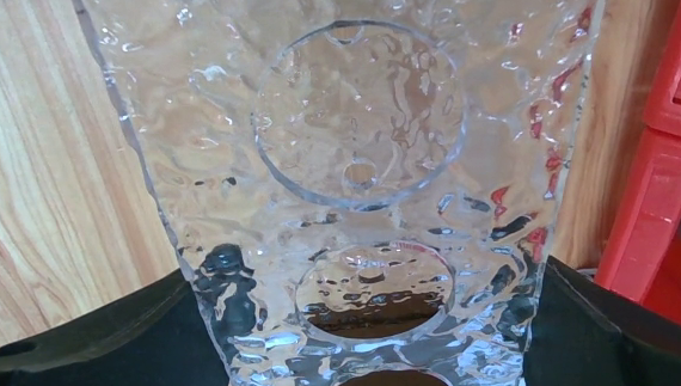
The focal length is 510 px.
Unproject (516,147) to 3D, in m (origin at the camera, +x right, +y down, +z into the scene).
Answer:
(0.027, -0.007, 0.077)

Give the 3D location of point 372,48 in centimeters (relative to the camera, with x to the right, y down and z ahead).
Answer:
(0.4, -1.9, 6.6)

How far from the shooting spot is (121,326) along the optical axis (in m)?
0.086

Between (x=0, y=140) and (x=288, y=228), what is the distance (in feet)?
0.621

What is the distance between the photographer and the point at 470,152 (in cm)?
7.7

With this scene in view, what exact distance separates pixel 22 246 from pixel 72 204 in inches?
1.34

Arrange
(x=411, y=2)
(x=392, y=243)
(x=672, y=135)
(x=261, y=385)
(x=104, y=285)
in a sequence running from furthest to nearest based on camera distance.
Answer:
(x=104, y=285) → (x=672, y=135) → (x=261, y=385) → (x=392, y=243) → (x=411, y=2)

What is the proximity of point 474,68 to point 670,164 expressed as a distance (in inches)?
8.40

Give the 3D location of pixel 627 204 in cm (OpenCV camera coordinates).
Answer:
(15.1, 0.6, 25.8)

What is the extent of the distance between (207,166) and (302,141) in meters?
0.015

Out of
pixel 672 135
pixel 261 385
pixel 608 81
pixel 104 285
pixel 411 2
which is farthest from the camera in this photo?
pixel 104 285

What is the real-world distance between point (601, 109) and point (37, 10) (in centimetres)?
25.4

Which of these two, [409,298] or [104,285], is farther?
[104,285]

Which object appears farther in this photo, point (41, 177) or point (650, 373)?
point (41, 177)

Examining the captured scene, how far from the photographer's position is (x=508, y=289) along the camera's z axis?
0.317 ft

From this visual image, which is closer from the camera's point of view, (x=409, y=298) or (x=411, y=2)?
(x=411, y=2)

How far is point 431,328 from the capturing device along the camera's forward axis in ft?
0.325

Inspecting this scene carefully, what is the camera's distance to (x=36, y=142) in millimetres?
222

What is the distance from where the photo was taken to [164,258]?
0.871 feet

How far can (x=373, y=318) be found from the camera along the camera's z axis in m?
0.097

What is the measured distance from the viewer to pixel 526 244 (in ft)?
0.296

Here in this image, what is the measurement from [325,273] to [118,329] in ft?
0.113

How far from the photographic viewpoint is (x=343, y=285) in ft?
0.302
